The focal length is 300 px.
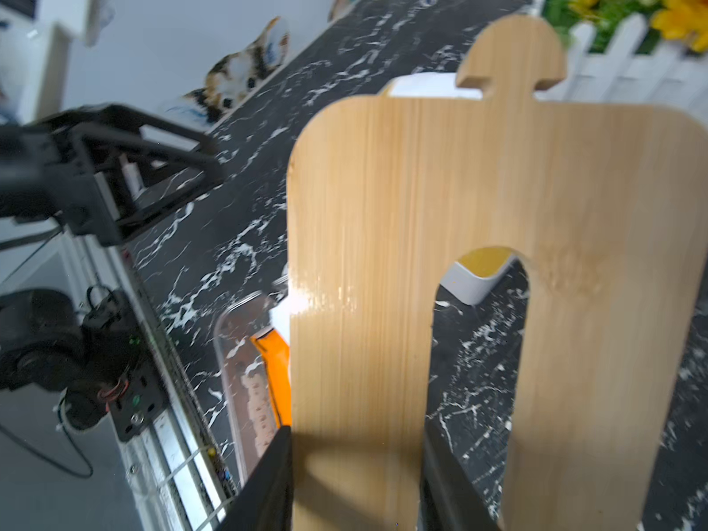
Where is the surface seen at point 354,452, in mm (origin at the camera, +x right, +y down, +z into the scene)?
(0, 50, 85)

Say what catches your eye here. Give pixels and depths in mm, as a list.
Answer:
- smooth bamboo lid (404, 207): 80 mm

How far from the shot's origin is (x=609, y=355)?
0.087m

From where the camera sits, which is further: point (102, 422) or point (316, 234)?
point (102, 422)

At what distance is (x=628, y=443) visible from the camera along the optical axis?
3.42 inches

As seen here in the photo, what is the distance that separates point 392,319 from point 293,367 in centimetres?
3.1

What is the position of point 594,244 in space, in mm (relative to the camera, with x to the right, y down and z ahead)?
(66, -5, 81)

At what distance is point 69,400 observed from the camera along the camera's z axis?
404 millimetres

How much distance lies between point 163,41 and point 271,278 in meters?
0.408

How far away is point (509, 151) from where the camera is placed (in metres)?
0.077

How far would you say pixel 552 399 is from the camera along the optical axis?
0.086 m

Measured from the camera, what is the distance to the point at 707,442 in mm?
238

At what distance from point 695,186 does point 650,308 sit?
3.2 centimetres

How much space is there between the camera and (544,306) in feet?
0.270

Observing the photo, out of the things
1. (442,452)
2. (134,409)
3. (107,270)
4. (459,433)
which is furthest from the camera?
(107,270)

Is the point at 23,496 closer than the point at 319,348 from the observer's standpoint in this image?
No

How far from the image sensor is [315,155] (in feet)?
0.257

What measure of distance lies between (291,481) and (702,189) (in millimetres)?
135
